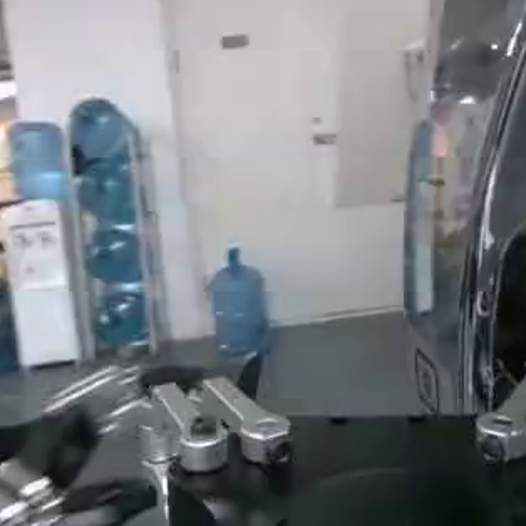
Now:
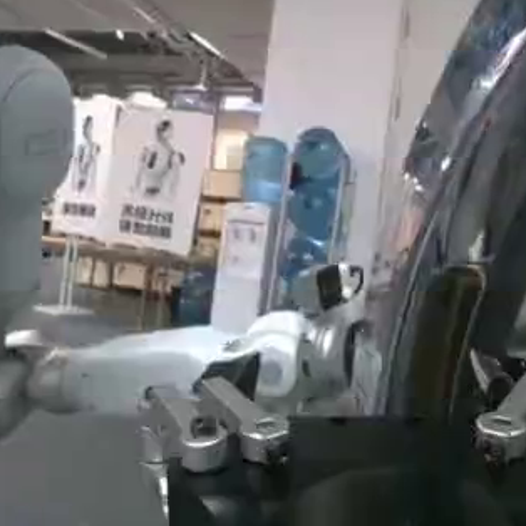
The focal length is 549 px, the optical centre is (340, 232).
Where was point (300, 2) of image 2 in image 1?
out of view
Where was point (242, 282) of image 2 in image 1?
[45, 294]
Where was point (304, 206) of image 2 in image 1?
[97, 192]
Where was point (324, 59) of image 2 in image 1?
[78, 20]
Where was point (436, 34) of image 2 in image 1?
out of view
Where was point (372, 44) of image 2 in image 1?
out of view
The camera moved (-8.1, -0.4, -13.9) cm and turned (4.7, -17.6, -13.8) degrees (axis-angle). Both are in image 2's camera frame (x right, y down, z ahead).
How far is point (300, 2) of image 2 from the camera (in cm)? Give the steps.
In image 1: out of view, so can't triangulate
Depth ≈ 362.8 cm
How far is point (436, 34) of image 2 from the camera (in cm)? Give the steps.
In image 1: out of view, so can't triangulate
Depth ≈ 337.2 cm
